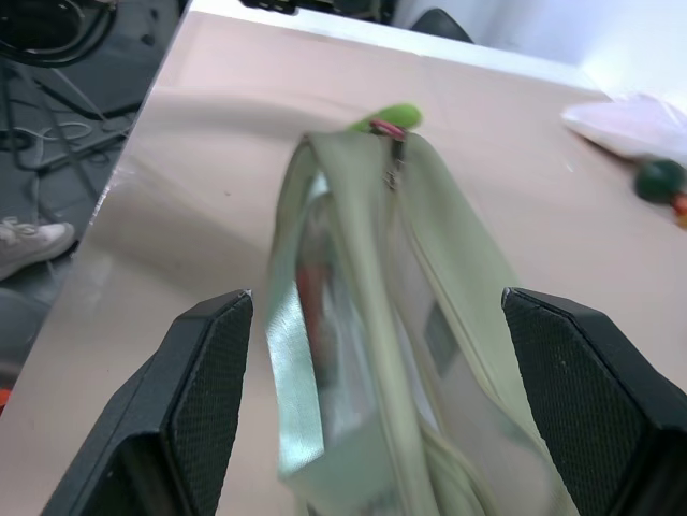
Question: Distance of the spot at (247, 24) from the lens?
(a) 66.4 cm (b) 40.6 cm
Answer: a

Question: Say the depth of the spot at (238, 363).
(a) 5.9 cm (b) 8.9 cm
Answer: b

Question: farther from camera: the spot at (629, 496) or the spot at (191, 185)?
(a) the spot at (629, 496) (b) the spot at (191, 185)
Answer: b

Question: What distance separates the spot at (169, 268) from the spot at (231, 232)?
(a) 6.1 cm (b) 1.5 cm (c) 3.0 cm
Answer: a

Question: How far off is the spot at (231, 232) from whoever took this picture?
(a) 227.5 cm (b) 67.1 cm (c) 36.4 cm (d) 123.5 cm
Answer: c

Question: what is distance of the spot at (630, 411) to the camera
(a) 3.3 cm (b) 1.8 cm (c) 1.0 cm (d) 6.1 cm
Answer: d

